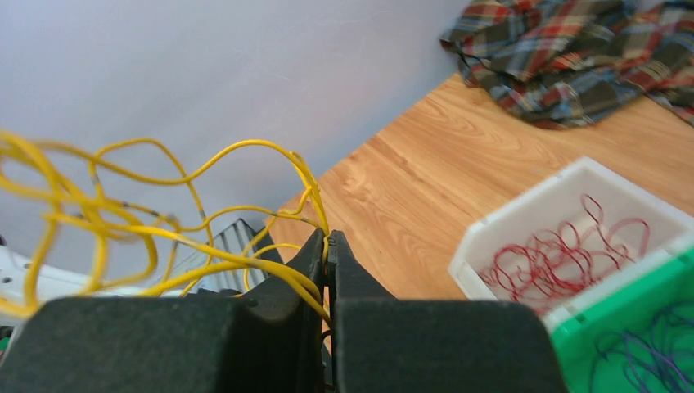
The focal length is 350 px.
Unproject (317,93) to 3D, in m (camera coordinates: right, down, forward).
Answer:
(-0.047, -0.182, 0.637)

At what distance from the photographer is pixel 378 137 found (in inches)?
26.17

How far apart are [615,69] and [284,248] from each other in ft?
1.814

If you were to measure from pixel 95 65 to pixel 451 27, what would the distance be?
0.608m

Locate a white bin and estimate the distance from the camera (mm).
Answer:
(524, 214), 364 mm

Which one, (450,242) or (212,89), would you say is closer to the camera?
(450,242)

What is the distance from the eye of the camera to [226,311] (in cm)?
3.3

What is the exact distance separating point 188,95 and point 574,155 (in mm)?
560

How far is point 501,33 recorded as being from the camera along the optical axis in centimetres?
59.6

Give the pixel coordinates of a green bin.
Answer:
(678, 270)

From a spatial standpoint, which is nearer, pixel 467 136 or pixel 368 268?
pixel 368 268

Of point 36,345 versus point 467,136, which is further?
point 467,136

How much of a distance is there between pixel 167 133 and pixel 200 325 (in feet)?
1.982

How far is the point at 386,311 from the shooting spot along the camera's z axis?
0.033m

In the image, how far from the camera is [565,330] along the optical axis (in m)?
0.269

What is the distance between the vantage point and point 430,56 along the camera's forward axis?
69.9 cm

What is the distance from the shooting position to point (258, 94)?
0.591m

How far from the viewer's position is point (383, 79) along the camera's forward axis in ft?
2.224

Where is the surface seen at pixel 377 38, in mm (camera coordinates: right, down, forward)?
(61, -281, 634)
